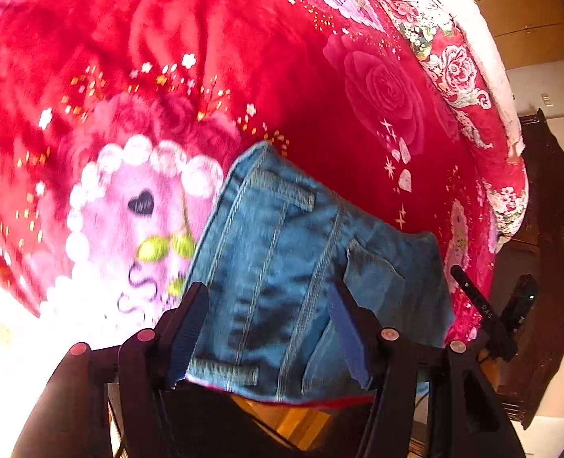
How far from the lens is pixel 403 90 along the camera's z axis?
1.193 feet

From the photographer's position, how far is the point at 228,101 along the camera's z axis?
192mm

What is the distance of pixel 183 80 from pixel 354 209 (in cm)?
19.0

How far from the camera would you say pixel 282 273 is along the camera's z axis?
182 millimetres

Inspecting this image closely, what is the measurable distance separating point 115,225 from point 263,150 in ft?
0.380

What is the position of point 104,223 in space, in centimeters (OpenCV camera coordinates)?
(-11.8, -0.3, 13.5)

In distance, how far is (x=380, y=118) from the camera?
0.312 metres

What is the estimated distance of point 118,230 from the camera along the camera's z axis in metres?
0.141

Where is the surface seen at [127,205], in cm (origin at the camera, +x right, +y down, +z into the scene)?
(-10.5, -1.6, 14.5)

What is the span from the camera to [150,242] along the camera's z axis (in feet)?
0.506

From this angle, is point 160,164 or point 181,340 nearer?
point 181,340

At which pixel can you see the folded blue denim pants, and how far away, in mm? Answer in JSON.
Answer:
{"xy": [301, 264], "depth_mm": 188}

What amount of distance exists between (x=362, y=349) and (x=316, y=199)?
0.133 m

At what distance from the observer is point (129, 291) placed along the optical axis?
147 millimetres

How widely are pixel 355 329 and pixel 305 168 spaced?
0.179 m

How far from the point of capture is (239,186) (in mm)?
179

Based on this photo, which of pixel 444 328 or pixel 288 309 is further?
pixel 444 328

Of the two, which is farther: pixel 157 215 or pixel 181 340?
pixel 157 215

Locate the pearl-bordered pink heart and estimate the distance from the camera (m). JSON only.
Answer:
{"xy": [136, 220], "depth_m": 0.149}
